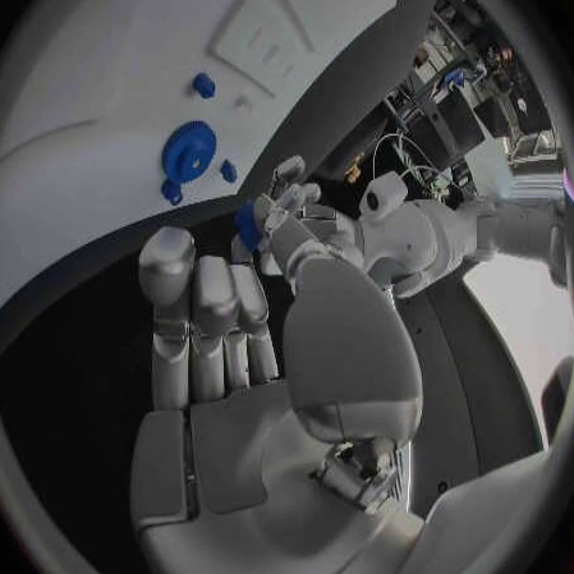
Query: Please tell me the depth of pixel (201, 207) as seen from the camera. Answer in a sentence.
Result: The distance from the camera to pixel (201, 207) is 10.2in.
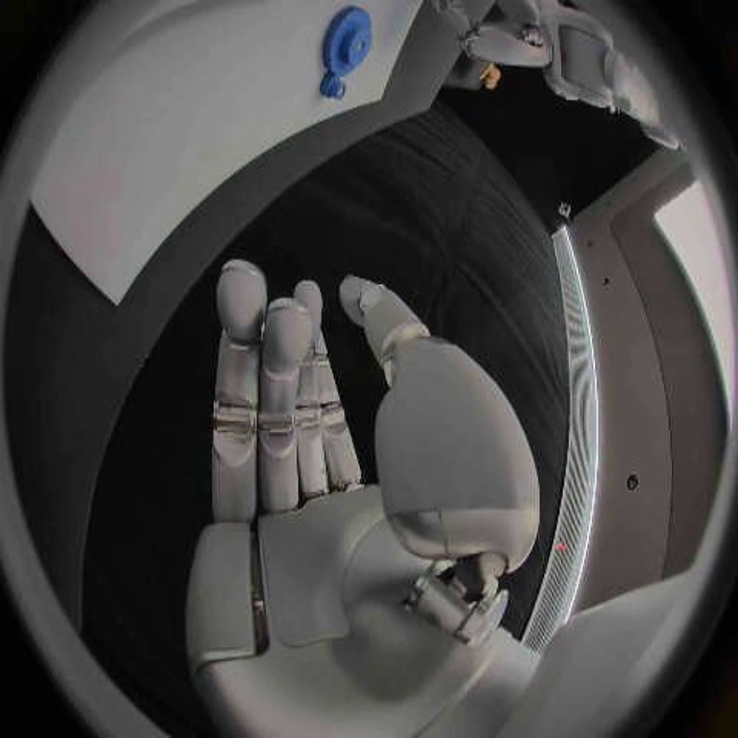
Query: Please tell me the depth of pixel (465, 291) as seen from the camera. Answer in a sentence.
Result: The distance from the camera to pixel (465, 291) is 35.7in.
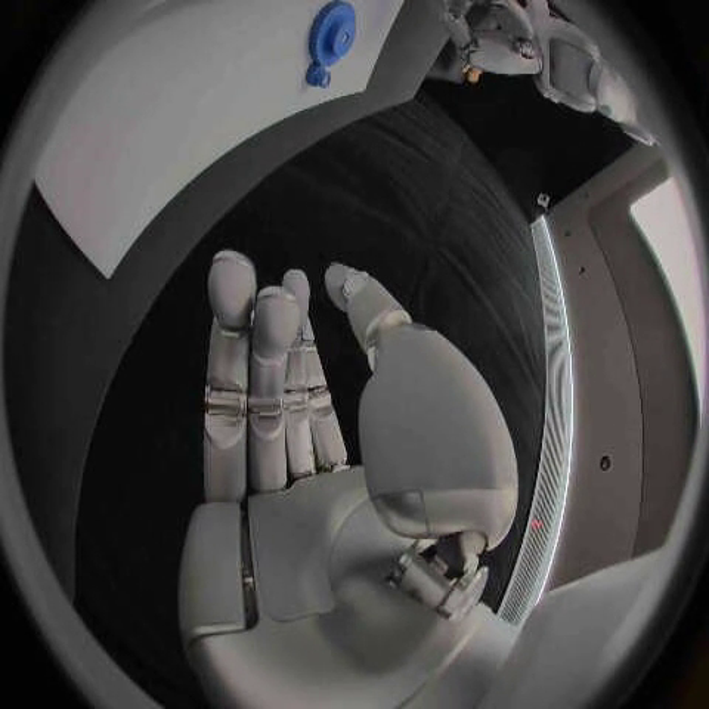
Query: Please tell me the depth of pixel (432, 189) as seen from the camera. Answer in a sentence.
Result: The distance from the camera to pixel (432, 189) is 37.5in.
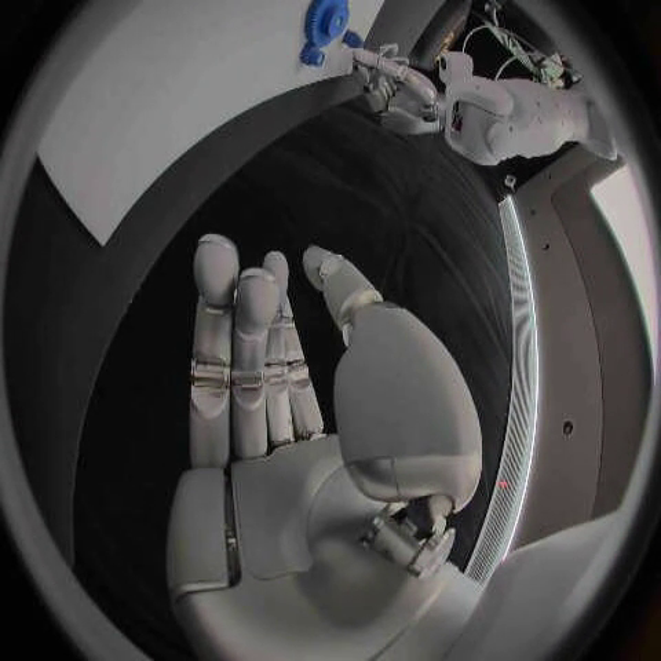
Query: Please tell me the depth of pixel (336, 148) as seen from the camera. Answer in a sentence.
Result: The distance from the camera to pixel (336, 148) is 30.1in.
